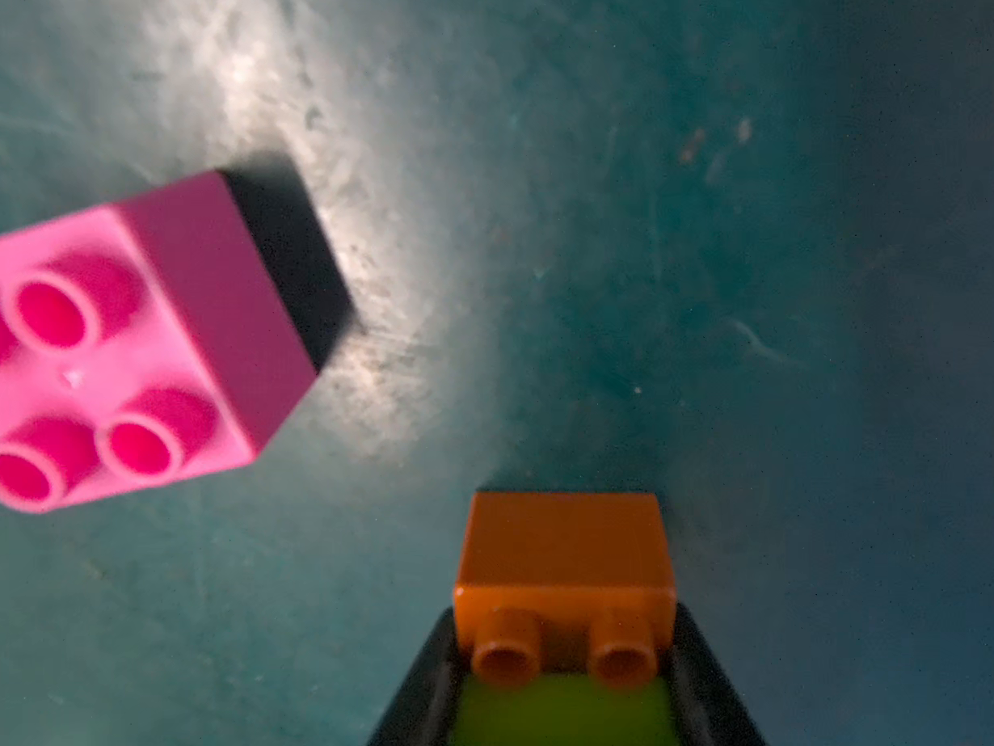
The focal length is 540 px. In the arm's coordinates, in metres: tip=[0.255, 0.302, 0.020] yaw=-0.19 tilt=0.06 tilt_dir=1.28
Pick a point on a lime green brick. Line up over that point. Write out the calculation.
Lime green brick: pixel (564, 718)
Going straight down, the gripper lands at: (573, 611)
Offset right in the picture ≈ -0.003 m
Offset up in the picture ≈ 0.016 m (measured parallel to the ground, though from here the point appears below the landing spot)
Picture right, in the arm's axes = (cos(yaw), sin(yaw)) = (cos(-0.19), sin(-0.19)) = (0.982, -0.189)
Picture up, in the arm's axes = (-sin(yaw), cos(yaw)) = (0.189, 0.982)
Move = offset right × picture right + offset up × picture up = -0.003 × (0.982, -0.189) + 0.016 × (0.189, 0.982) = (0.000, 0.016) m
New position = tip + move = (0.255, 0.302) + (0.000, 0.016) = (0.255, 0.318) m
Distance to move = √(0.000² + 0.016²) = 0.016 m
Lined up to begin with (within 0.02 m)? 0.016 < 0.02, so yes
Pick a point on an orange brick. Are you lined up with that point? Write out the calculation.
Orange brick: pixel (560, 554)
Going straight down, the gripper lands at: (573, 611)
Offset right in the picture ≈ -0.003 m
Offset up in the picture ≈ 0.028 m
Picture right, in the arm's axes = (cos(yaw), sin(yaw)) = (cos(-0.19), sin(-0.19)) = (0.982, -0.189)
Picture up, in the arm's axes = (-sin(yaw), cos(yaw)) = (0.189, 0.982)
Move = offset right × picture right + offset up × picture up = -0.003 × (0.982, -0.189) + 0.028 × (0.189, 0.982) = (0.002, 0.028) m
New position = tip + move = (0.255, 0.302) + (0.002, 0.028) = (0.257, 0.330) m
Distance to move = √(0.002² + 0.028²) = 0.028 m
Lined up (within 0.02 m)? 0.028 ≥ 0.02, so no
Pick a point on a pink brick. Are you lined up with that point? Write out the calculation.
Pink brick: pixel (111, 335)
Going straight down, the gripper lands at: (573, 611)
Offset right in the picture ≈ -0.053 m
Offset up in the picture ≈ 0.062 m
Picture right, in the arm's axes = (cos(yaw), sin(yaw)) = (cos(-0.19), sin(-0.19)) = (0.982, -0.189)
Picture up, in the arm's axes = (-sin(yaw), cos(yaw)) = (0.189, 0.982)
Move = offset right × picture right + offset up × picture up = -0.053 × (0.982, -0.189) + 0.062 × (0.189, 0.982) = (-0.040, 0.071) m
New position = tip + move = (0.255, 0.302) + (-0.040, 0.071) = (0.215, 0.373) m
Distance to move = √((-0.040)² + 0.071²) = 0.081 m
Lined up (within 0.02 m)? 0.081 ≥ 0.02, so no
